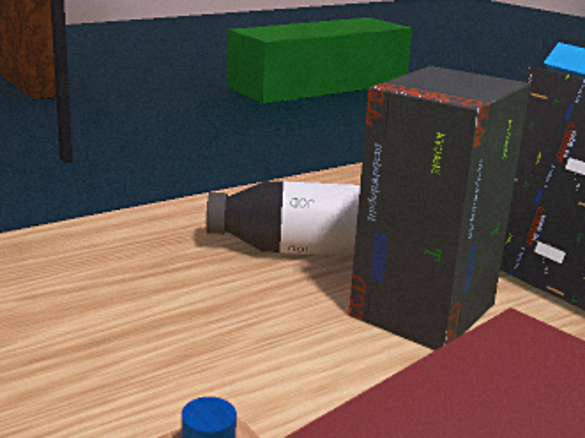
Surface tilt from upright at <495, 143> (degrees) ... 0 degrees
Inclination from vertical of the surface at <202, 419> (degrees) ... 90 degrees
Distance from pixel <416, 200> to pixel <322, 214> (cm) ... 11 centimeters
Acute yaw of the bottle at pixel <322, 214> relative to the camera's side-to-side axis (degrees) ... 1 degree
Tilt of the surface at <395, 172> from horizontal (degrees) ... 90 degrees
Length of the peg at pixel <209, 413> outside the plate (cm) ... 2 centimeters
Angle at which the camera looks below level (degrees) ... 24 degrees
